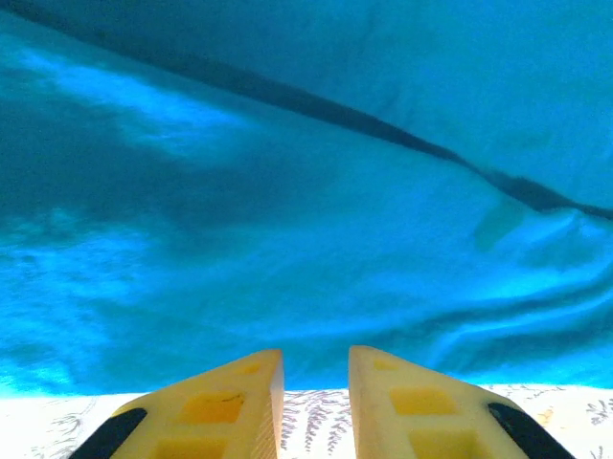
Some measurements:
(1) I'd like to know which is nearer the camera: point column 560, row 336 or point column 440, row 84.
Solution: Point column 440, row 84.
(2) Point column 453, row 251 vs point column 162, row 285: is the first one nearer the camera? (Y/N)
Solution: N.
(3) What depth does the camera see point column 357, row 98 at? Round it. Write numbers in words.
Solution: Thirteen centimetres.
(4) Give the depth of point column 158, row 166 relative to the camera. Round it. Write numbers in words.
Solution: Twelve centimetres.
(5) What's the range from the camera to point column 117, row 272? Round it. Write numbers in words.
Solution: Twelve centimetres.
